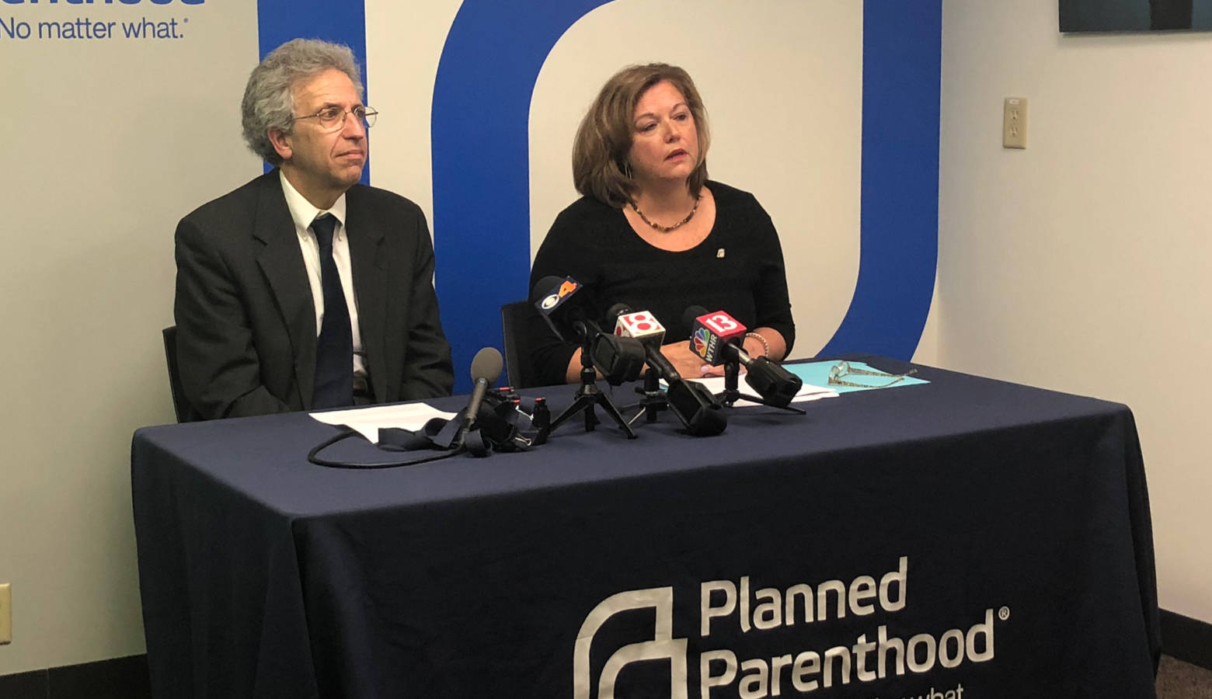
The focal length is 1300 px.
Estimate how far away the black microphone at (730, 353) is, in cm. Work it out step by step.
Edges: (697, 306), (798, 413)
Actual size across the view ≈ 23.7 cm
Size in pixels = √((798 - 697)² + (413 - 306)²) = 147 px
Depth = focal length × actual size / size in pixels = 1300 × 23.7 / 147 = 209.6 cm
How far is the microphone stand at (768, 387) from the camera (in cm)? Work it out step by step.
Edges: (723, 377), (802, 384)
Actual size across the view ≈ 13.1 cm
Size in pixels = √((802 - 723)² + (384 - 377)²) = 79 px
Depth = focal length × actual size / size in pixels = 1300 × 13.1 / 79 = 215.6 cm
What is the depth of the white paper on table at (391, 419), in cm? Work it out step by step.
Edges: (331, 425), (456, 413)
Actual size across the view ≈ 21.0 cm
Size in pixels = √((456 - 331)² + (425 - 413)²) = 126 px
Depth = focal length × actual size / size in pixels = 1300 × 21.0 / 126 = 216.7 cm
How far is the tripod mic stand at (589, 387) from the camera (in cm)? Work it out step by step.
Edges: (543, 435), (636, 435)
Actual size across the view ≈ 14.7 cm
Size in pixels = 636 - 543 = 93 px
Depth = focal length × actual size / size in pixels = 1300 × 14.7 / 93 = 205.5 cm
